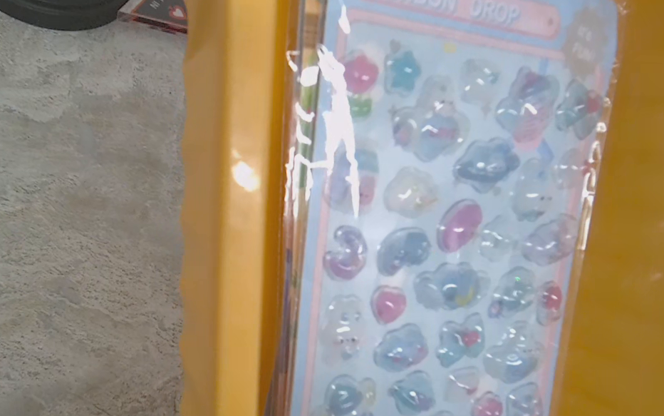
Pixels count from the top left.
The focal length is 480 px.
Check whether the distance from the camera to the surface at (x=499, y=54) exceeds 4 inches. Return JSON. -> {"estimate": true}
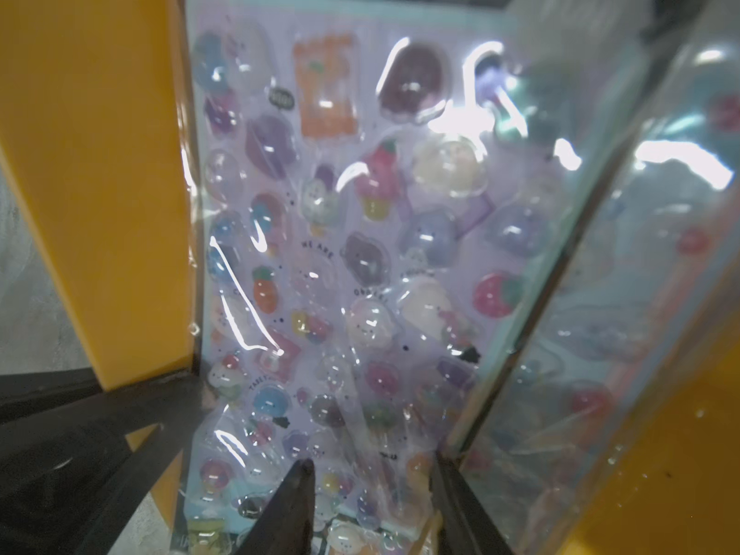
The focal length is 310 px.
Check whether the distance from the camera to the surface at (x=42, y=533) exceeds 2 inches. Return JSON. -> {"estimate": true}
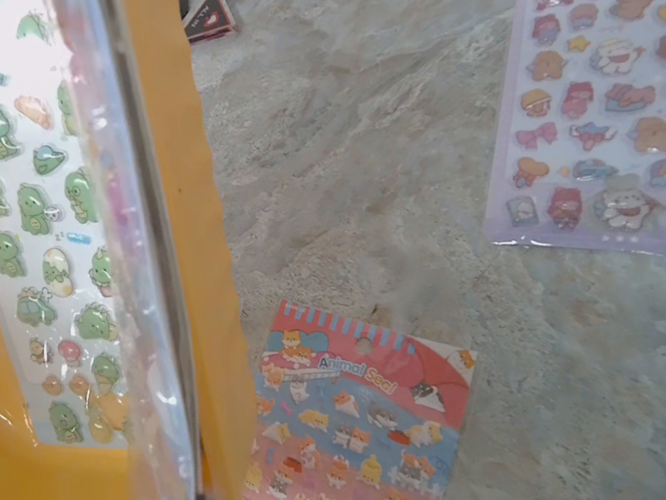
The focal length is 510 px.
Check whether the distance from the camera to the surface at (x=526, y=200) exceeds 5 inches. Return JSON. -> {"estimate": true}
